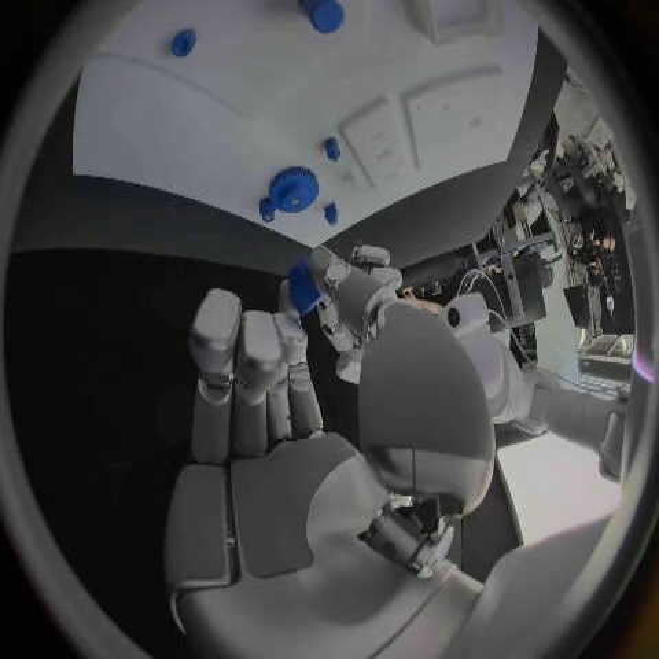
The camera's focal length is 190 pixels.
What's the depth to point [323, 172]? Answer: 19.4 cm
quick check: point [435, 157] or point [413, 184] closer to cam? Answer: point [435, 157]
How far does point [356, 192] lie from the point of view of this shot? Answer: 24.1 cm
